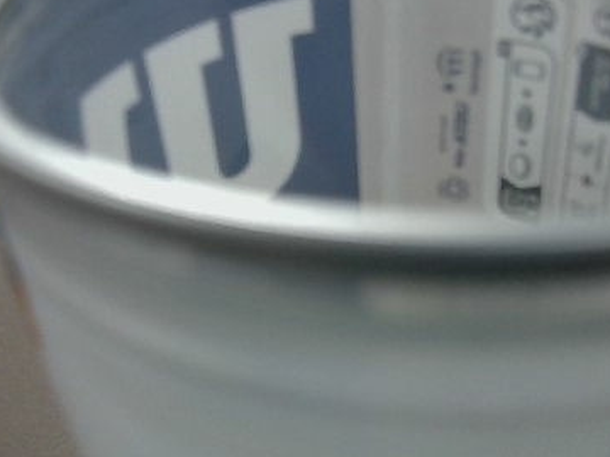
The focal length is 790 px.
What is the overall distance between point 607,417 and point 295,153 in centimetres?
10.1

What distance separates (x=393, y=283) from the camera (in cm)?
7.2

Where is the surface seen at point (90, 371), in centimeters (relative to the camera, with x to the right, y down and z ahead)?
(-2.5, 1.7, 9.6)

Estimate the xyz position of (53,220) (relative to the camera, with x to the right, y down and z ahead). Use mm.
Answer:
(-26, -1, 83)

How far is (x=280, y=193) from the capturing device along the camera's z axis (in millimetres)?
172

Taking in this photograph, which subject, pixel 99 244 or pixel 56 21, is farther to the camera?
pixel 56 21

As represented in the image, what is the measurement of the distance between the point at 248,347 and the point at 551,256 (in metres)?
0.031

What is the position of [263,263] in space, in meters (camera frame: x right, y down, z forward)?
(-0.004, 0.003, 0.074)

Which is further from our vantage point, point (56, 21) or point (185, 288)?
point (56, 21)

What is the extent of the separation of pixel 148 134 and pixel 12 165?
2.60 inches

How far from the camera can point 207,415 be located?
0.290ft

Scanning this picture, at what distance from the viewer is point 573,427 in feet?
0.270

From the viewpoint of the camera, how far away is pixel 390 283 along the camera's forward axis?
73mm

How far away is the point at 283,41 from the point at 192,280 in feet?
0.493

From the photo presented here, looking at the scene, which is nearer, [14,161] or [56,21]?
[14,161]

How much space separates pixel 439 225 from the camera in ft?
0.233

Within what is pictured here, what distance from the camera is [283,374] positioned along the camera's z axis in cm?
8.0

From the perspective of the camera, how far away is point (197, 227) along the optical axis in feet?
0.245

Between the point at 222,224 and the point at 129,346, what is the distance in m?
0.023

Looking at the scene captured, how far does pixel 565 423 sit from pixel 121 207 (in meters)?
0.050

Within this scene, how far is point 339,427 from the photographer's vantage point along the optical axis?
0.270 ft
